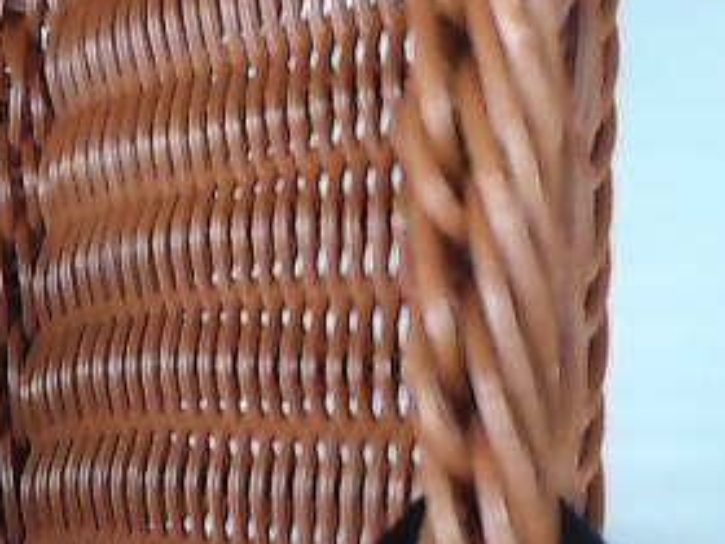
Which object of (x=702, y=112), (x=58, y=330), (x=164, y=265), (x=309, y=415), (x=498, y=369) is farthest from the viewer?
(x=702, y=112)

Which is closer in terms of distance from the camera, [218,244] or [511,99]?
[511,99]

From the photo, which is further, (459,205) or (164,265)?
(164,265)

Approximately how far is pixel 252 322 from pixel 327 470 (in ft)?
0.11

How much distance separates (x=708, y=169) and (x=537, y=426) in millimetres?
237

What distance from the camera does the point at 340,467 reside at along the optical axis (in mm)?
200

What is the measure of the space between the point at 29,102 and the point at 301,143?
8.4cm

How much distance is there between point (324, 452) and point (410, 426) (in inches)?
0.75

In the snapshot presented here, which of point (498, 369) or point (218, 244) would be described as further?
point (218, 244)

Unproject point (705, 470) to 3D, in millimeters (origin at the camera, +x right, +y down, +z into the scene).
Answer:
(88, 51, 291)

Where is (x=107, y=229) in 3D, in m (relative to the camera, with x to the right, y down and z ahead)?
(-0.052, -0.009, 0.250)

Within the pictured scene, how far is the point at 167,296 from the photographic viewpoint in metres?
0.23

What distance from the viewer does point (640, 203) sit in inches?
13.01

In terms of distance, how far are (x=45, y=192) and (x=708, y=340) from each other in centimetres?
16.9

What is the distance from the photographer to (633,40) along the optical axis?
1.160 feet

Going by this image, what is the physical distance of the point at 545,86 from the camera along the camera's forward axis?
0.357ft

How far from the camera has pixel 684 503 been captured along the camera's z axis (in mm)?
291

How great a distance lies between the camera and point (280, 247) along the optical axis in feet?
0.70

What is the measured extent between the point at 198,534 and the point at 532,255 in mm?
132

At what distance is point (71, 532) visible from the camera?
0.805 ft

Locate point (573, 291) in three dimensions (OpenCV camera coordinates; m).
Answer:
(0.021, 0.002, 0.115)

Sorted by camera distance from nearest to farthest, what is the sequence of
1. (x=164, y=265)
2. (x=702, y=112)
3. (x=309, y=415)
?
(x=309, y=415), (x=164, y=265), (x=702, y=112)

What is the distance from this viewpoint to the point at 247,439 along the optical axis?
0.704 ft
